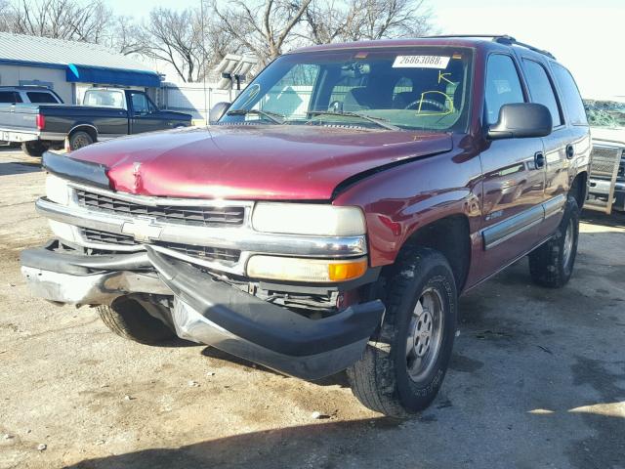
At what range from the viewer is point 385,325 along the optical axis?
2.93 metres

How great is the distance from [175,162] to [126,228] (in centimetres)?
38

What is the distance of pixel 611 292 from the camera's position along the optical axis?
5.89m

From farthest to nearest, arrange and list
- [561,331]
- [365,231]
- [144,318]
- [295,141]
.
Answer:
[561,331]
[144,318]
[295,141]
[365,231]

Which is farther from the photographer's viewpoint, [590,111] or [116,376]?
[590,111]

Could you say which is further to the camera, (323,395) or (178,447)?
(323,395)

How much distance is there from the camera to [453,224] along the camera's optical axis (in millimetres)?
3510

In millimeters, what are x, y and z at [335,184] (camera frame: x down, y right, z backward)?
(-203, 93, -2607)

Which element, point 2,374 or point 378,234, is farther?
point 2,374

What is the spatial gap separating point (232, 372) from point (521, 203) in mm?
2180

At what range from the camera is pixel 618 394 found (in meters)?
3.71

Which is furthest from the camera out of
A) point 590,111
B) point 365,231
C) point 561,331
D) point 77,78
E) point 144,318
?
point 77,78

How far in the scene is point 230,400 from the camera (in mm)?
3471

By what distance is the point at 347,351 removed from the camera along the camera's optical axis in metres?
2.64

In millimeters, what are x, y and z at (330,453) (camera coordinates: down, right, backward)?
(1011, 83, -2975)

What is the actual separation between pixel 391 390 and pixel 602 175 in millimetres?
7269

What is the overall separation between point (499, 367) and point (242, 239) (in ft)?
7.15

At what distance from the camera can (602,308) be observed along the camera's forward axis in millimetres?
5402

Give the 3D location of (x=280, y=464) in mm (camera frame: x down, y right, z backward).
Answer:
(1023, -141, -2869)

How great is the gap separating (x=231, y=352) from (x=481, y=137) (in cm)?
199

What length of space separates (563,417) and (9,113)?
14.4m

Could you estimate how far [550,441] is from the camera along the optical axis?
124 inches

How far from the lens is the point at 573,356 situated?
430 cm
